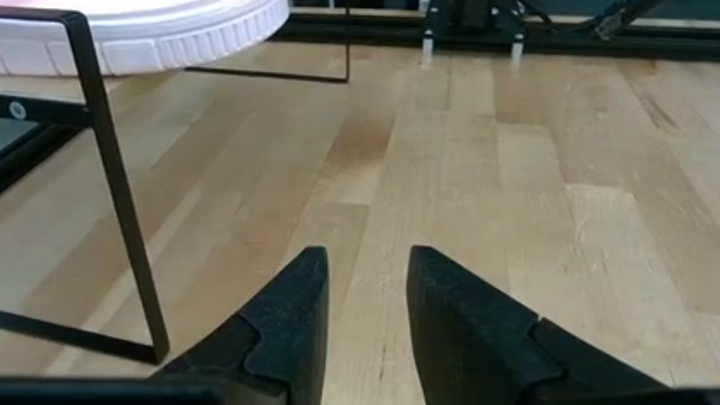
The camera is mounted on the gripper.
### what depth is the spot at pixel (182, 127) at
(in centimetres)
around 52.0 centimetres

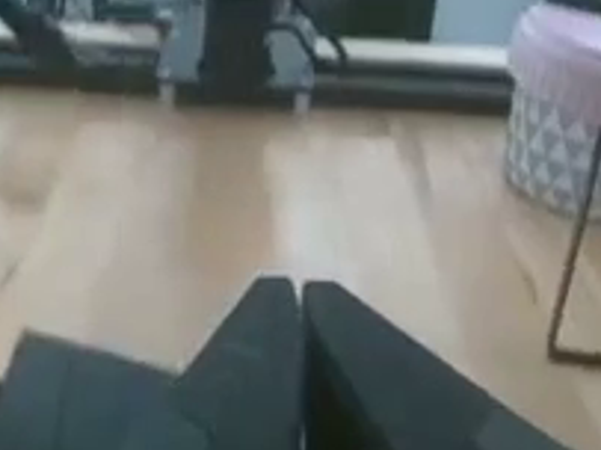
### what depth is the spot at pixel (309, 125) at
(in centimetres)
around 73.8 centimetres

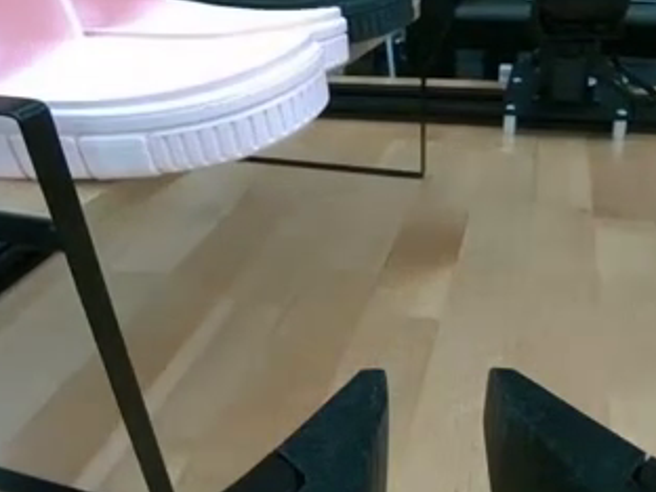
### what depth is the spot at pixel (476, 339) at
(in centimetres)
around 38.6 centimetres

